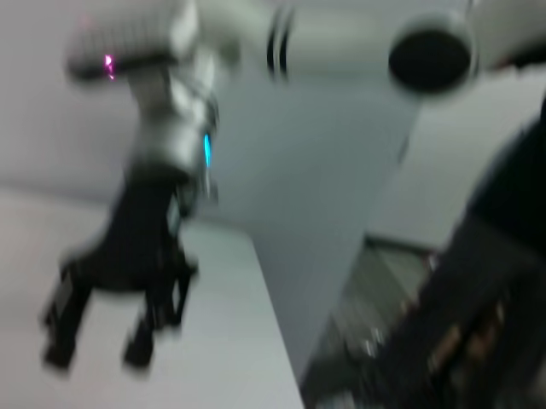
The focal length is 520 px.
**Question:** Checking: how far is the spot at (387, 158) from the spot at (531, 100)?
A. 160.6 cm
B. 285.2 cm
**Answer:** A.

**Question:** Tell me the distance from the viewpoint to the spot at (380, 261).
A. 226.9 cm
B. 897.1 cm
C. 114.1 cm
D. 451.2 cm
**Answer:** A.

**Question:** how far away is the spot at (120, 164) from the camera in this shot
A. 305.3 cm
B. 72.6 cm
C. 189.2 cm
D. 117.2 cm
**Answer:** B.

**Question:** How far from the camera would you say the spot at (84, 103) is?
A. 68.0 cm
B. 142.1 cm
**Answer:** A.

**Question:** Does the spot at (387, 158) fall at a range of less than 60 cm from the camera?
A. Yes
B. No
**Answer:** B.

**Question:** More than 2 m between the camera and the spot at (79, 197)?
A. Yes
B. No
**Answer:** B.

